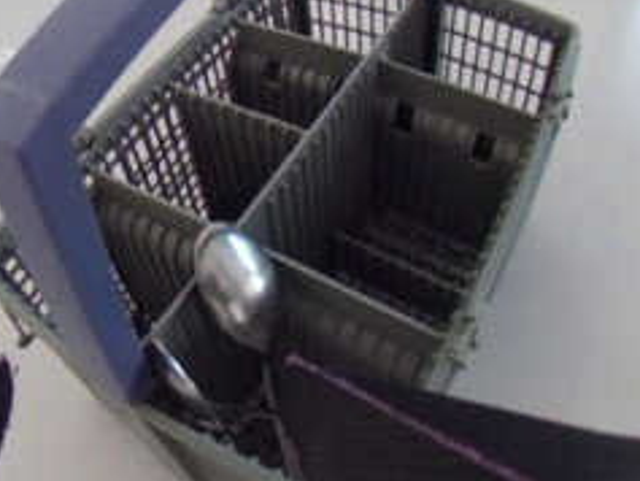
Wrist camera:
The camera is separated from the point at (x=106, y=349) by 13.6 cm.
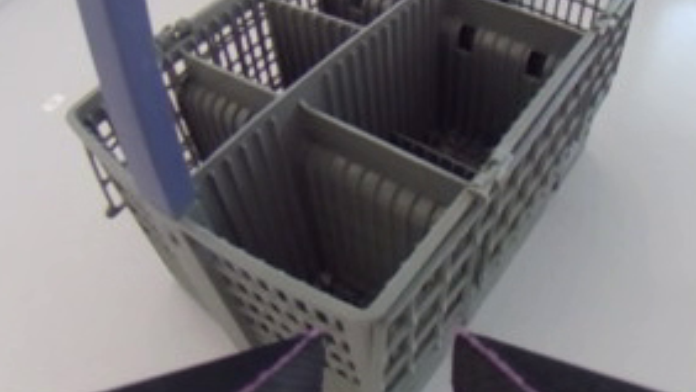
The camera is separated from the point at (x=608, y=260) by 26.8 cm.
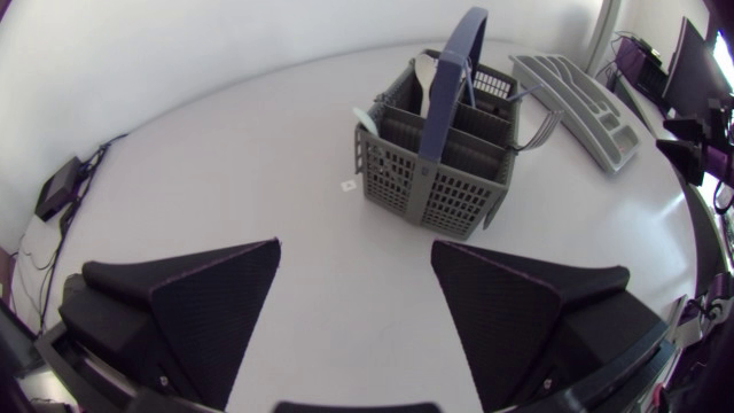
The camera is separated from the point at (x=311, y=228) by 31.3 cm.
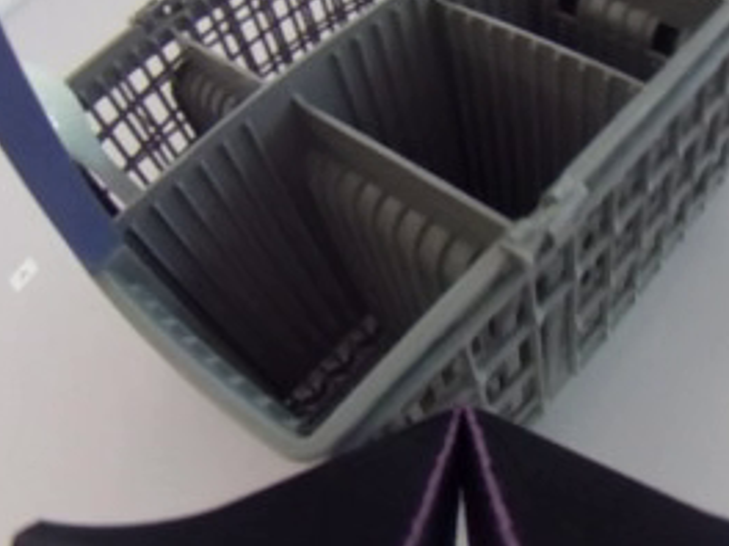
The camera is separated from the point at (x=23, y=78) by 9.5 cm.
